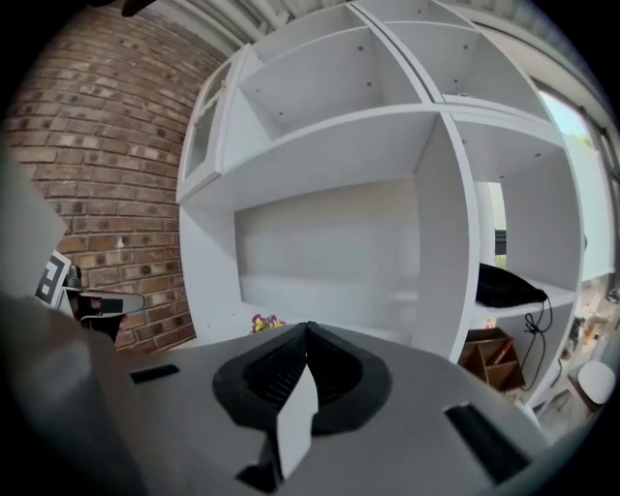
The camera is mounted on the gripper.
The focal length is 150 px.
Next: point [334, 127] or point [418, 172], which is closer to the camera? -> point [334, 127]
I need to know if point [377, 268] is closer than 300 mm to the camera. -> nope
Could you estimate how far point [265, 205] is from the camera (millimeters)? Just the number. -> 637
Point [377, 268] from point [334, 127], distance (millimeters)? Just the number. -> 415
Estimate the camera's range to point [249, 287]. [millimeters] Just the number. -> 720
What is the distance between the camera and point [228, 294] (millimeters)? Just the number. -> 566
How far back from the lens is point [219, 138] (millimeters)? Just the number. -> 254
